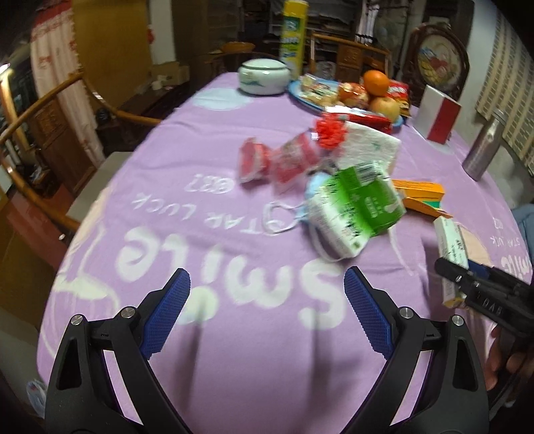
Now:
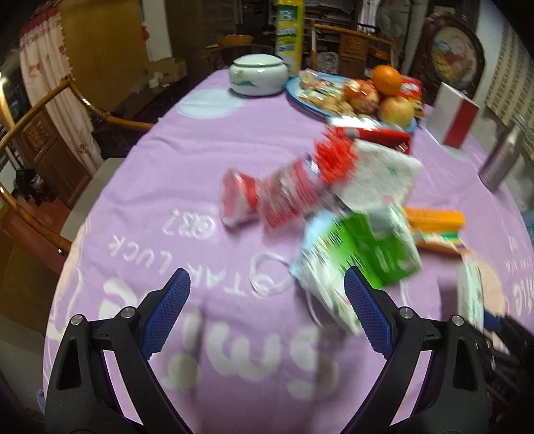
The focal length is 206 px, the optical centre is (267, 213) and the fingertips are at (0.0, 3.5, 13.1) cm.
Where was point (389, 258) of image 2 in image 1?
[376, 203]
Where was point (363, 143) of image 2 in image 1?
[353, 123]
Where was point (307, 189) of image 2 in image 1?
[309, 153]
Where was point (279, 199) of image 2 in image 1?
[287, 160]
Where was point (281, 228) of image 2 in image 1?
[289, 182]
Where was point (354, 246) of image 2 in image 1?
[347, 197]
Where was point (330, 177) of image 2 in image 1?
[327, 145]
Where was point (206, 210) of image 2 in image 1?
[225, 173]
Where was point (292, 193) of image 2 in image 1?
[298, 155]
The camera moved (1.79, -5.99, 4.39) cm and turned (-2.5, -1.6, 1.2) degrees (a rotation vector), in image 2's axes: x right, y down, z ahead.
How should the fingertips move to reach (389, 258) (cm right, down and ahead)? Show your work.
Match in image 1: (376, 203)
Lens distortion: too large to triangulate
Depth by eye ~ 15.0 cm
Right of the camera ~ 10.4 cm
Down from the camera ~ 3.8 cm
Offset = (right, down, depth) - fingertips = (10.4, 3.8, 15.0) - (0.0, 3.5, 13.1) = (10.4, 0.3, 1.9) cm
Between the fingers? no
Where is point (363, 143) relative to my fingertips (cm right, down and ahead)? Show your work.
Match in image 1: (353, 123)
Lens distortion: too large to triangulate
Depth by eye ~ 18.5 cm
Right of the camera ~ 9.9 cm
Down from the camera ~ -7.2 cm
Offset = (right, down, depth) - fingertips = (9.9, -7.2, 18.5) - (0.0, 3.5, 13.1) = (9.9, -10.7, 5.4) cm
Between the fingers? no
